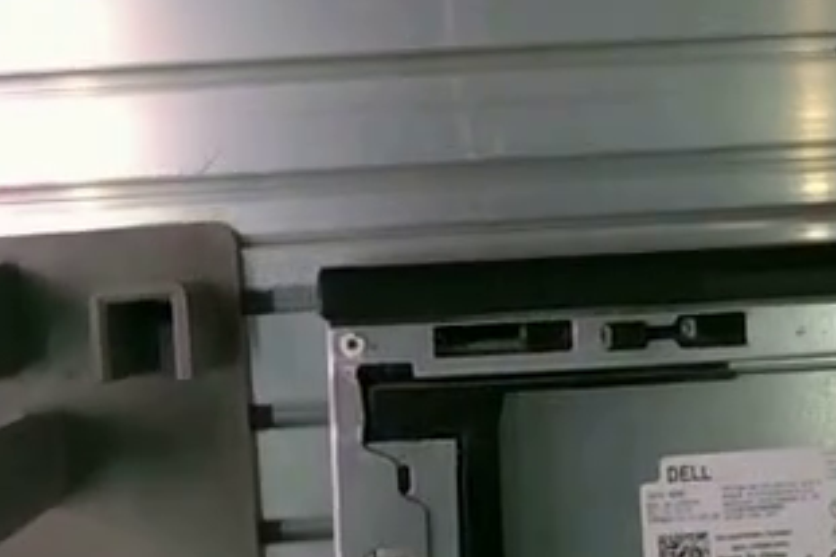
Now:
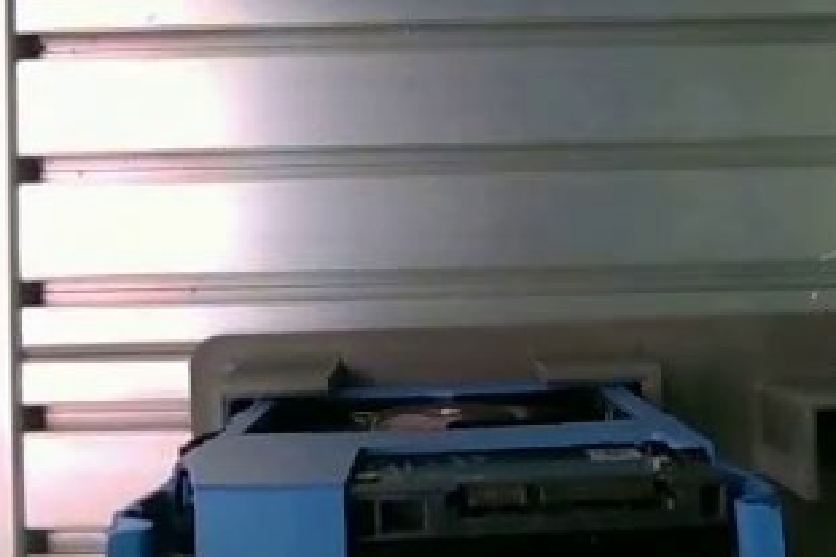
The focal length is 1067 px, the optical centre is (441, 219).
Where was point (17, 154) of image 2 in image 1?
out of view
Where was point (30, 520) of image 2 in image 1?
out of view
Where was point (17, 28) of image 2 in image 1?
out of view
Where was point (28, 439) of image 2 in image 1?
out of view
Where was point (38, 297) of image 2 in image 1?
out of view
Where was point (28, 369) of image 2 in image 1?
out of view
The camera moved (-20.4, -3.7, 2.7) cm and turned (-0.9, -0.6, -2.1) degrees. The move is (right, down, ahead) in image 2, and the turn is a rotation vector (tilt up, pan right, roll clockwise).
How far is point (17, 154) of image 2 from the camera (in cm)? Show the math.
In image 1: out of view, so can't triangulate
Estimated depth ≈ 34.0 cm
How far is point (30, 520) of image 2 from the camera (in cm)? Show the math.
In image 1: out of view, so can't triangulate
Estimated depth ≈ 33.6 cm
